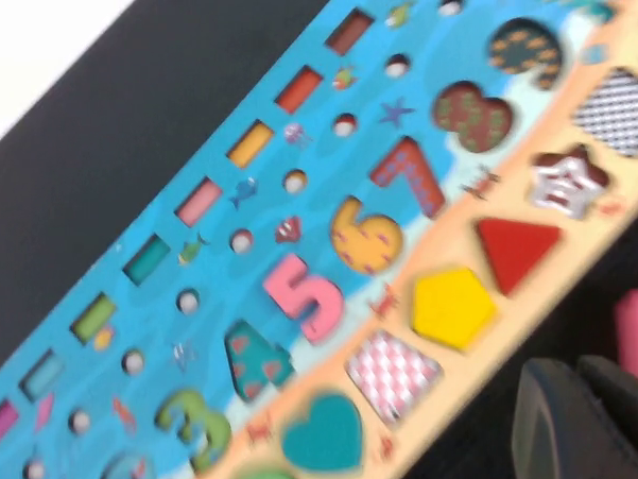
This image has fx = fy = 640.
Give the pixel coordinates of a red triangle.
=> (516, 250)
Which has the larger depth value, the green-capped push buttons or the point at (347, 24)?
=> This photo doesn't show any green-capped push buttons.
